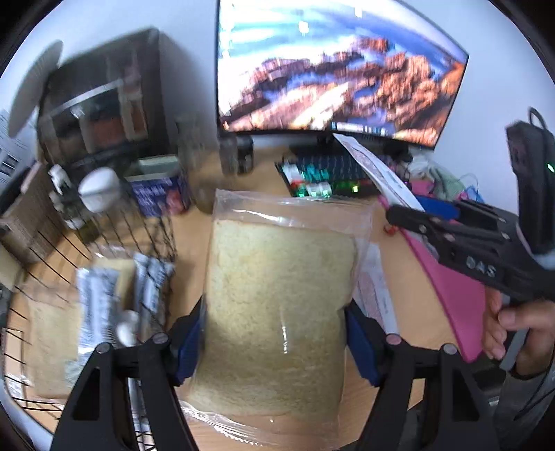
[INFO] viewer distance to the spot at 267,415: 3.2 in
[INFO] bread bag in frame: Yes
